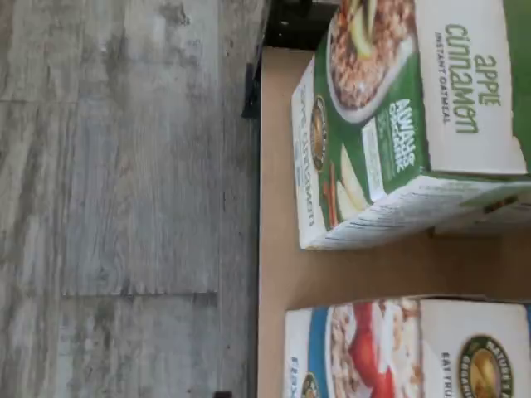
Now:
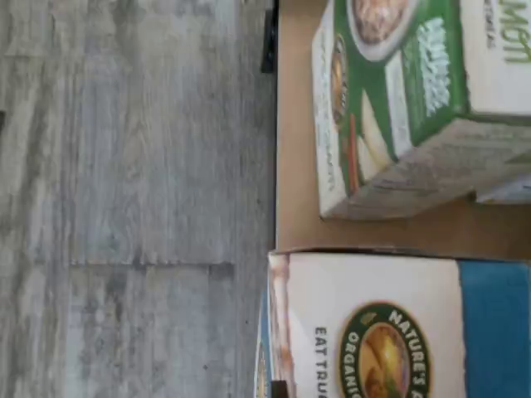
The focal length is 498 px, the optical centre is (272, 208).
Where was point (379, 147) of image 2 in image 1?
[356, 191]
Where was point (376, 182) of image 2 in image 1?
[352, 220]
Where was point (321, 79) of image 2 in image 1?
[301, 129]
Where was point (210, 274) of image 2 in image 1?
[194, 303]
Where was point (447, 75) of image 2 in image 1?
[413, 142]
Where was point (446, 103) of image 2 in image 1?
[412, 163]
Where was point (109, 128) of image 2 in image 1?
[101, 168]
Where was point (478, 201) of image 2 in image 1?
[436, 233]
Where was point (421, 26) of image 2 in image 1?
[393, 104]
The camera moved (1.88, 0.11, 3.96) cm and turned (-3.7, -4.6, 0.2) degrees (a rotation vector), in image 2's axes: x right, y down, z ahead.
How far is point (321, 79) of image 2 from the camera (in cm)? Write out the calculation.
Same point in image 1: (301, 129)
Lens distortion: small
Corrected for the turn = (301, 129) rotated by (3.7, 4.6, -0.2) degrees = (342, 95)
Disparity in x = 342 - 321 = 21 px
Pixels from centre = 342 - 272 = 70 px
Depth = (focal length · move right - pixels from centre · move ahead) / disparity = (498 · 1.88 - 70 · 3.96) / 21 = (936.24 - 277.2) / 21 = 659.04 / 21 = 31.4 cm
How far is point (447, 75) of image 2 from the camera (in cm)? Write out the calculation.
Same point in image 1: (413, 142)
Lens distortion: small
Corrected for the turn = (413, 142) rotated by (3.7, 4.6, -0.2) degrees = (459, 106)
Disparity in y = 106 - 75 = 31 px
Pixels from centre = 106 - 208 = -102 px
Depth = (focal length · move down - pixels from centre · move ahead) / disparity = (498 · 0.11 - (-102) · 3.96) / 31 = (54.78 - (-403.92)) / 31 = 458.7 / 31 = 14.8 cm
